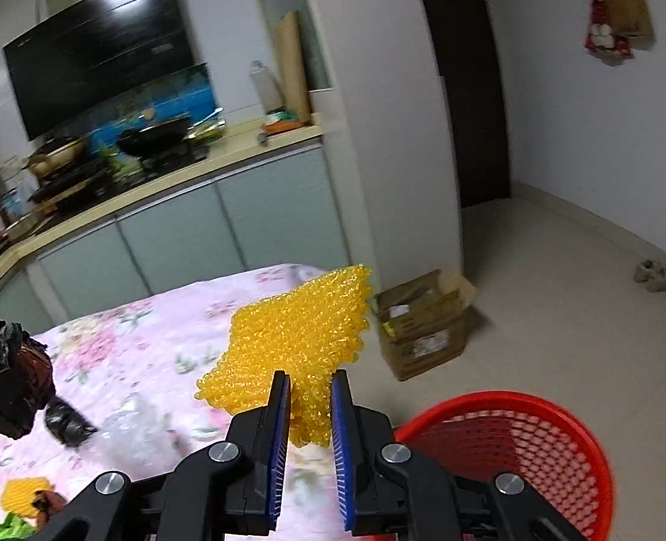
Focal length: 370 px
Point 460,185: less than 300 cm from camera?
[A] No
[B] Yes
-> [B] Yes
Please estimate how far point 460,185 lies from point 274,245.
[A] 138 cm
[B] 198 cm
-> [A] 138 cm
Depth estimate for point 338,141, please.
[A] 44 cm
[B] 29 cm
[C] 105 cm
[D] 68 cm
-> [C] 105 cm
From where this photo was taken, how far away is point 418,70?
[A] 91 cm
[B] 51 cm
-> [A] 91 cm
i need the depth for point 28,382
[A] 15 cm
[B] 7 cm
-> [A] 15 cm
